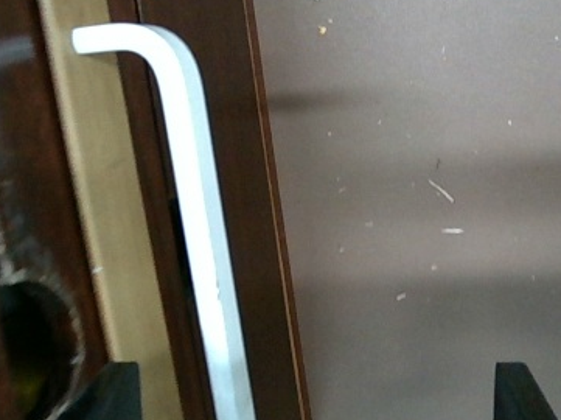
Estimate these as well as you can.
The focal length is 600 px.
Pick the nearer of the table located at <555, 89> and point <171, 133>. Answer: Point <171, 133>.
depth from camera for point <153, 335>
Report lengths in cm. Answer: 20.8 centimeters.
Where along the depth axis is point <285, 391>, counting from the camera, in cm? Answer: 34.2 centimeters.
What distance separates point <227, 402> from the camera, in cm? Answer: 19.8 centimeters.
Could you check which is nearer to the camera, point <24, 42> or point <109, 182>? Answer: Point <24, 42>.
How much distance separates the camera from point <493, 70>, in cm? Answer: 28.4 centimeters.
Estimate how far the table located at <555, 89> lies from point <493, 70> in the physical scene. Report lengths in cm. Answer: 3.2 centimeters.
